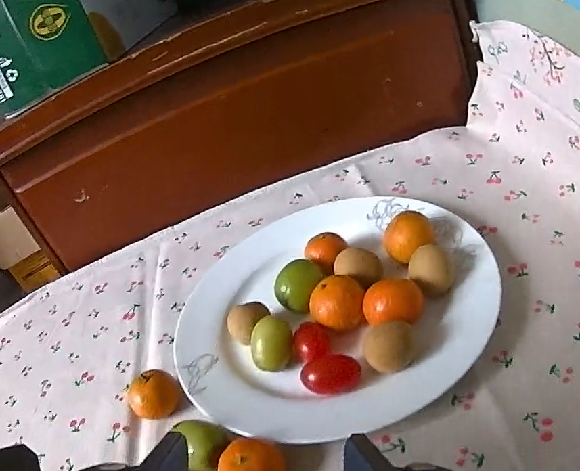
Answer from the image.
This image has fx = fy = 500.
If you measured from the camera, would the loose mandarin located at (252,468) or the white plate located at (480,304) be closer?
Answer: The loose mandarin
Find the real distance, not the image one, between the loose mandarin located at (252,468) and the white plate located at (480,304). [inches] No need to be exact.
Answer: About 6in
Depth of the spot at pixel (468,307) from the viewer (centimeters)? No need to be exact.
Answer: About 26cm
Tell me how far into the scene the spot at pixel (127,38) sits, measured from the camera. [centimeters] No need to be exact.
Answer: About 42cm
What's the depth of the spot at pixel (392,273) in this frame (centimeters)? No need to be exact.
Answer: About 32cm
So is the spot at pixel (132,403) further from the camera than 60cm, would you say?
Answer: No
